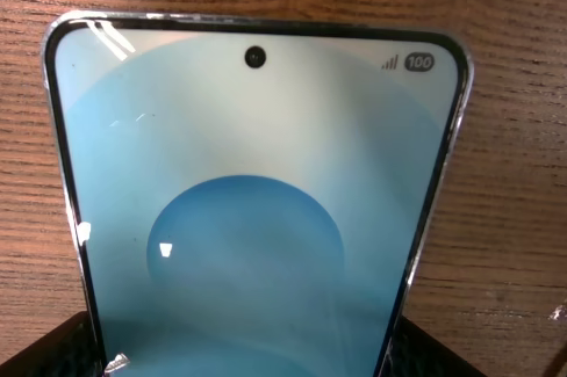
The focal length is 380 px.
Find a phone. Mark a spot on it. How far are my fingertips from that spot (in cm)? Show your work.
Where the fingertips would meet: pixel (240, 332), depth ≈ 9.5 cm
Phone: pixel (256, 132), depth ≈ 6.4 cm
Forward = object depth - fingertip depth = 6.4 - 9.5 = -3.1 cm
Right of the fingertips ≈ 0.3 cm
Down from the fingertips ≈ -4.5 cm
Distance = sqrt(forward^2 + right^2 + down^2) = sqrt((-3.1)^2 + 0.3^2 + (-4.5)^2) = 5.5 cm
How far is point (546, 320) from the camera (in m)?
0.12
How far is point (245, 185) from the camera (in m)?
0.07
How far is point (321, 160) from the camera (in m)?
0.07
